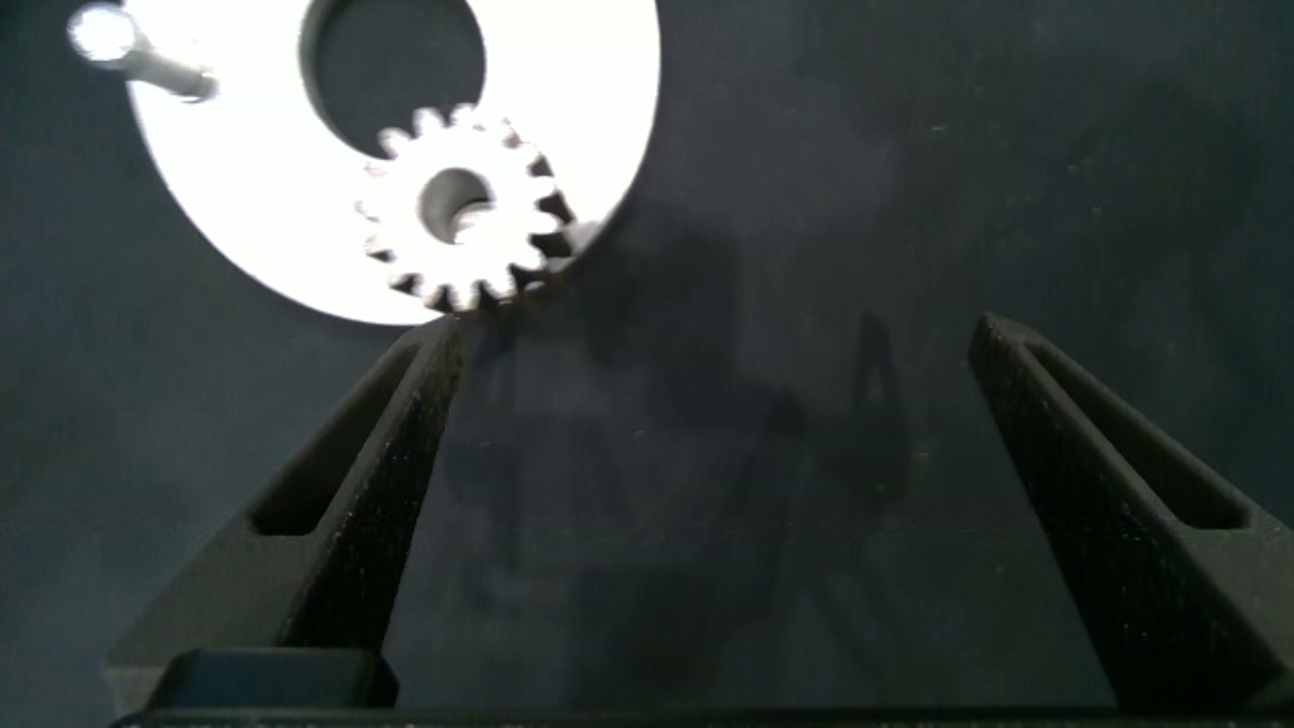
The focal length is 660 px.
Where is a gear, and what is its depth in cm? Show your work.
Position in the image: (455, 215)
Opposite edges: (436, 112), (480, 301)
Size in the image = √((480 - 436)² + (301 - 112)²) = 194 px
Real size ≈ 4.4 cm
Distance from the camera = focal length × real size / size in the image = 660 × 4.4 / 194 = 15.0 cm
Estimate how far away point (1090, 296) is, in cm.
18.5
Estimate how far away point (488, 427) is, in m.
0.191
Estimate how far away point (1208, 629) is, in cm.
6.9
